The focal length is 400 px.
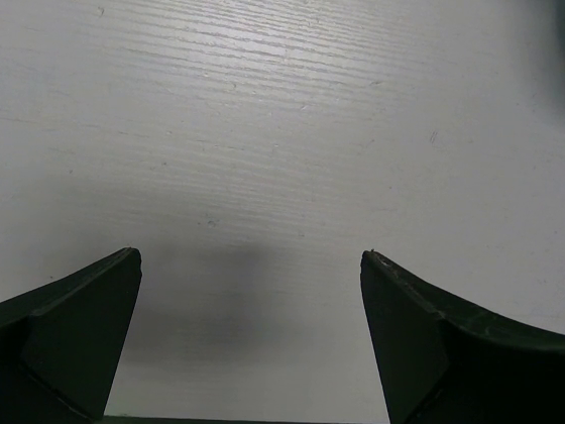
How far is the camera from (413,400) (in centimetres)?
9.7

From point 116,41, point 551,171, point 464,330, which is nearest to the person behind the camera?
point 464,330

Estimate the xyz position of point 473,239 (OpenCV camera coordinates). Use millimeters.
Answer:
(125, 18, 265)

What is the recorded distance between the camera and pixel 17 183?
8.06 inches

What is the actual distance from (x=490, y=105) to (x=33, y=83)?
0.260m

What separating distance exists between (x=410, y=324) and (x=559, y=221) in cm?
23.5

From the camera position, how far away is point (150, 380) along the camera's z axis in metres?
0.244

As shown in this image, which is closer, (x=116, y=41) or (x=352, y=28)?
(x=116, y=41)

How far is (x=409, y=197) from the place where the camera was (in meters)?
0.249

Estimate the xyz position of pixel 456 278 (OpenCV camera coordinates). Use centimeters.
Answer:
(11.6, 4.4, 26.9)

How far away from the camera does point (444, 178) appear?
25.1 cm

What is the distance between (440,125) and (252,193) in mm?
120

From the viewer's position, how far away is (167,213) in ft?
0.733

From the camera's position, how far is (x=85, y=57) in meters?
0.198

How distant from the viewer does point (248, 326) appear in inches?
9.77

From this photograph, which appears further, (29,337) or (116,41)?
(116,41)

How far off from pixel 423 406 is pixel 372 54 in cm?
19.0

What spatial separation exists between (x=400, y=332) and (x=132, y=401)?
0.679ft

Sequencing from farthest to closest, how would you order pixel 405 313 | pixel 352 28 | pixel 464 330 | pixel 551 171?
pixel 551 171 > pixel 352 28 > pixel 405 313 > pixel 464 330

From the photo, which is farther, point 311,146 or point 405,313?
point 311,146

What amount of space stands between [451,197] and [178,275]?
0.579ft

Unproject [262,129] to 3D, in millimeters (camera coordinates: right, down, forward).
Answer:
(-11, -46, 223)

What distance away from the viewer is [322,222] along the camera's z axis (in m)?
0.242
